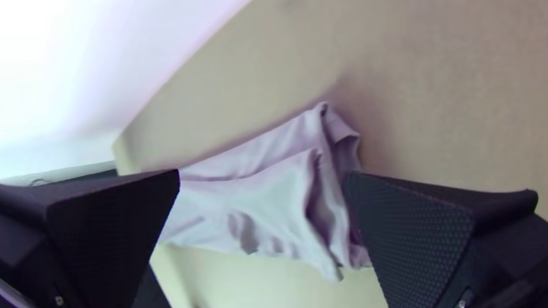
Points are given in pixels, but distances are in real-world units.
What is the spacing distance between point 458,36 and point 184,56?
0.399m

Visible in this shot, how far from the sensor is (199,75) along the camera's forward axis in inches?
15.18

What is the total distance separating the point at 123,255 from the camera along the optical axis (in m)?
0.066

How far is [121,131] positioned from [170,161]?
34.7cm

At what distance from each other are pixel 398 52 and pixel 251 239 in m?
0.311

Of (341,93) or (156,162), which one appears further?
(156,162)

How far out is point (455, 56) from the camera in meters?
0.166

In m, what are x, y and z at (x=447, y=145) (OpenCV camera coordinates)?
(0.149, -0.001, 0.190)

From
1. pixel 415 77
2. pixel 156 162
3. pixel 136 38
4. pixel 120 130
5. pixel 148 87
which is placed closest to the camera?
pixel 415 77

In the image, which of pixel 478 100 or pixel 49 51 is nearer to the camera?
pixel 478 100

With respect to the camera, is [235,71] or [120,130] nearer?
[235,71]

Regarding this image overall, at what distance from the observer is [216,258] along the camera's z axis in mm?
490

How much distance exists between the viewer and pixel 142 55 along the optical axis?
374mm

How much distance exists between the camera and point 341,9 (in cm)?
21.8

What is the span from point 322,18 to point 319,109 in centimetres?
9.3

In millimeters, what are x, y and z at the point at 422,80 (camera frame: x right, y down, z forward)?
(127, -57, 191)

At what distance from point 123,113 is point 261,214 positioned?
495 mm

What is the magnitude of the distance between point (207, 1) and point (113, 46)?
0.532ft

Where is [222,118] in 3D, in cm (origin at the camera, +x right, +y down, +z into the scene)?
(-7.5, -5.0, 37.1)

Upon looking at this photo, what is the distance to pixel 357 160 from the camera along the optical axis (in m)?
0.250

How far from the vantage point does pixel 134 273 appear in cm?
7.1

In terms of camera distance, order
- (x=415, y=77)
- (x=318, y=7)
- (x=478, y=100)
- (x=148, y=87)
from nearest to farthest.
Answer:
(x=478, y=100)
(x=415, y=77)
(x=318, y=7)
(x=148, y=87)

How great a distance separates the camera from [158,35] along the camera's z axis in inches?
13.25
